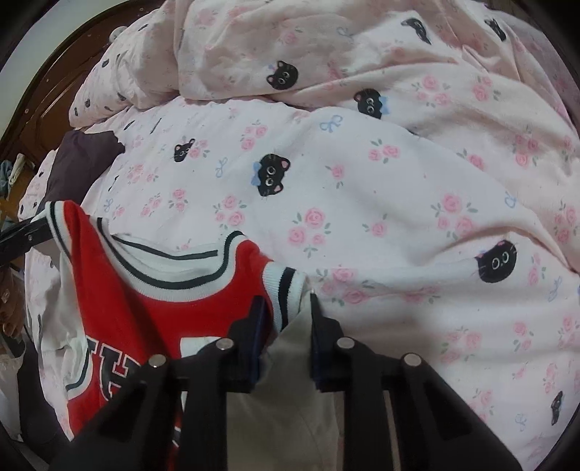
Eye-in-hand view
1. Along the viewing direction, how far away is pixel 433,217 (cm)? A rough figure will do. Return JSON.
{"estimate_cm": 11}
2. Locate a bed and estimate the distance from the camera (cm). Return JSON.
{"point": [363, 203], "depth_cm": 12}
